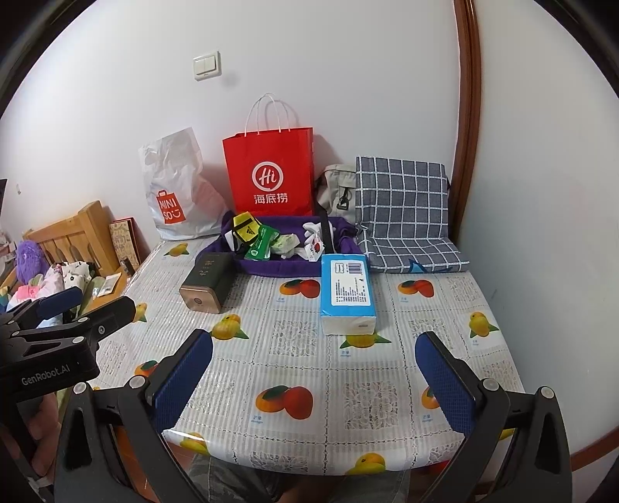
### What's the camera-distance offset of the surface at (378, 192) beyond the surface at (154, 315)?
5.1 inches

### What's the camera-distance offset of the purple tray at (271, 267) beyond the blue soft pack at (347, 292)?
4.3 inches

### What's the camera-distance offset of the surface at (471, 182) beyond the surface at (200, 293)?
8.7 inches

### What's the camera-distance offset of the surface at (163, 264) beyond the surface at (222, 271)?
4.6 inches

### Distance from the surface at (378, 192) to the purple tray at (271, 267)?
12.4 inches

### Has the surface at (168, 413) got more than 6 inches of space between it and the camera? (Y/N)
N

